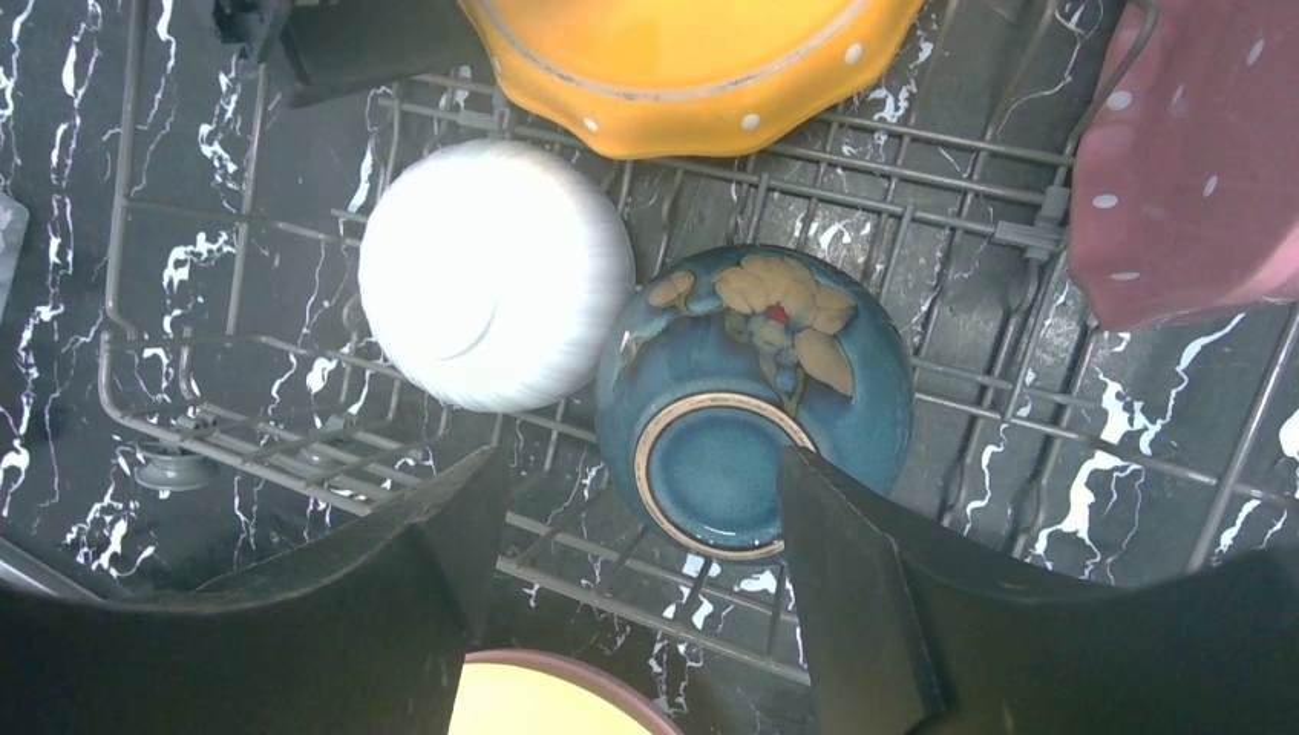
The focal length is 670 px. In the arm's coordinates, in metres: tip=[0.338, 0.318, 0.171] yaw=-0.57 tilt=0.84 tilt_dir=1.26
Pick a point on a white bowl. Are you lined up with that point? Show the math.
White bowl: at (498, 268)
Going straight down, the gripper lands at: (694, 423)
Error right in the picture ≈ -0.073 m
Error up in the picture ≈ 0.051 m
Picture right, in the arm's axes = (cos(yaw), sin(yaw)) = (cos(-0.57), sin(-0.57)) = (0.842, -0.540)
Picture up, in the arm's axes = (-sin(yaw), cos(yaw)) = (0.540, 0.842)
Move = error right · picture right + error up · picture up = -0.073 · (0.842, -0.540) + 0.051 · (0.540, 0.842) = (-0.034, 0.082) m
Goal = tip + move = (0.338, 0.318) + (-0.034, 0.082) = (0.304, 0.400) m
Distance to move = √((-0.034)² + 0.082²) = 0.089 m
Lined up (within 0.02 m)? 0.089 ≥ 0.02, so no
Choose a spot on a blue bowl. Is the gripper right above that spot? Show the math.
Blue bowl: at (755, 363)
Going straight down, the gripper lands at: (694, 423)
Error right in the picture ≈ 0.018 m
Error up in the picture ≈ 0.019 m
Picture right, in the arm's axes = (cos(yaw), sin(yaw)) = (cos(-0.57), sin(-0.57)) = (0.842, -0.540)
Picture up, in the arm's axes = (-sin(yaw), cos(yaw)) = (0.540, 0.842)
Move = error right · picture right + error up · picture up = 0.018 · (0.842, -0.540) + 0.019 · (0.540, 0.842) = (0.025, 0.006) m
Goal = tip + move = (0.338, 0.318) + (0.025, 0.006) = (0.363, 0.324) m
Distance to move = √(0.025² + 0.006²) = 0.026 m
Lined up (within 0.02 m)? 0.026 ≥ 0.02, so no
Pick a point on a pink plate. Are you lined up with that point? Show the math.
Pink plate: at (1183, 218)
Going straight down, the gripper lands at: (694, 423)
Error right in the picture ≈ 0.134 m
Error up in the picture ≈ 0.059 m
Picture right, in the arm's axes = (cos(yaw), sin(yaw)) = (cos(-0.57), sin(-0.57)) = (0.842, -0.540)
Picture up, in the arm's axes = (-sin(yaw), cos(yaw)) = (0.540, 0.842)
Move = error right · picture right + error up · picture up = 0.134 · (0.842, -0.540) + 0.059 · (0.540, 0.842) = (0.145, -0.023) m
Goal = tip + move = (0.338, 0.318) + (0.145, -0.023) = (0.483, 0.295) m
Distance to move = √(0.145² + (-0.023)²) = 0.147 m
Lined up (within 0.02 m)? 0.147 ≥ 0.02, so no
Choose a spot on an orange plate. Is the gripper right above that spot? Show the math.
Orange plate: at (670, 77)
Going straight down, the gripper lands at: (694, 423)
Error right in the picture ≈ -0.014 m
Error up in the picture ≈ 0.115 m
Picture right, in the arm's axes = (cos(yaw), sin(yaw)) = (cos(-0.57), sin(-0.57)) = (0.842, -0.540)
Picture up, in the arm's axes = (-sin(yaw), cos(yaw)) = (0.540, 0.842)
Move = error right · picture right + error up · picture up = -0.014 · (0.842, -0.540) + 0.115 · (0.540, 0.842) = (0.050, 0.104) m
Goal = tip + move = (0.338, 0.318) + (0.050, 0.104) = (0.388, 0.422) m
Distance to move = √(0.050² + 0.104²) = 0.115 m
Lined up (within 0.02 m)? 0.115 ≥ 0.02, so no
